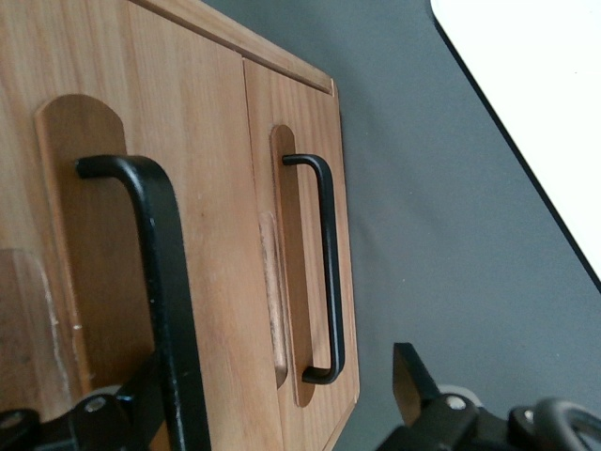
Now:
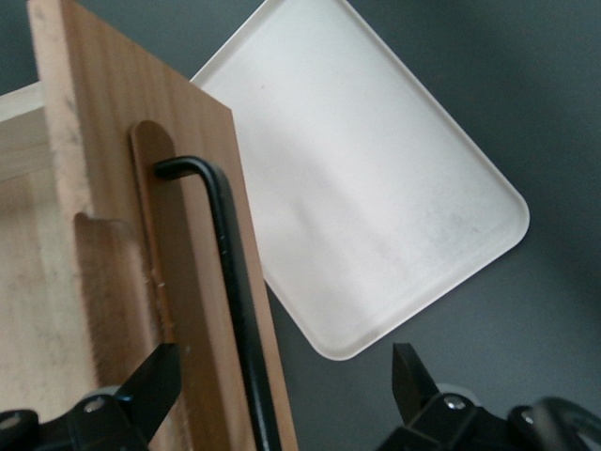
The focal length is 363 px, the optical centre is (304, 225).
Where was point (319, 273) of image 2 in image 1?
out of view
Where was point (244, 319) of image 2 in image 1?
moved
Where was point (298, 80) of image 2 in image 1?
out of view
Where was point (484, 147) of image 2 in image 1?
out of view
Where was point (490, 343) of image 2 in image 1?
out of view
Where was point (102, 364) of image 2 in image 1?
moved
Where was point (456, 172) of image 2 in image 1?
out of view
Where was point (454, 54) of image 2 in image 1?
out of view
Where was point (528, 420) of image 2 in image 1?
on the gripper
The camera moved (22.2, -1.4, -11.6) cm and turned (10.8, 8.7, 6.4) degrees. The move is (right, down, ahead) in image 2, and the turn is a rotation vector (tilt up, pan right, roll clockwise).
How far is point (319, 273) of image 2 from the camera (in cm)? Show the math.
In image 1: out of view, so can't triangulate
Depth: about 41.8 cm
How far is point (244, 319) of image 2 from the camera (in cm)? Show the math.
In image 1: it moved, so can't triangulate
Depth: about 14.7 cm
